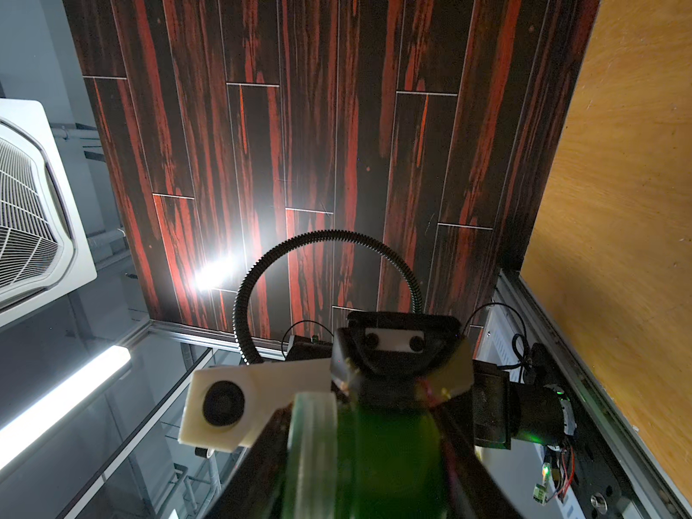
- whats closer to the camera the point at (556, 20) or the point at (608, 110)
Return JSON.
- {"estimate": "point at (608, 110)"}
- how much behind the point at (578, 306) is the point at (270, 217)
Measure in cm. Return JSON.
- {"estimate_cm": 34}
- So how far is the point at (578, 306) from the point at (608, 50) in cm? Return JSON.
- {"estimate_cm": 30}
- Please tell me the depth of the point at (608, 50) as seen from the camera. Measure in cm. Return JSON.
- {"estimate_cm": 35}
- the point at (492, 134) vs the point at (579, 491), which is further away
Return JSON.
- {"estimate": "point at (492, 134)"}
